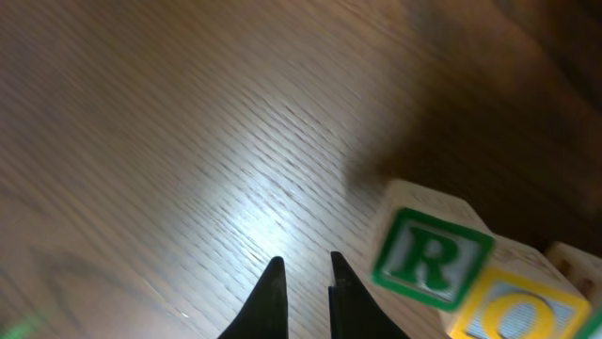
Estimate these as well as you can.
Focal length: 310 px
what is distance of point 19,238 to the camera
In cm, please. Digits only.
18.2

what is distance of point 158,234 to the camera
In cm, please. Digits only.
15.5

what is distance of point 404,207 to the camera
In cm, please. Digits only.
8.7

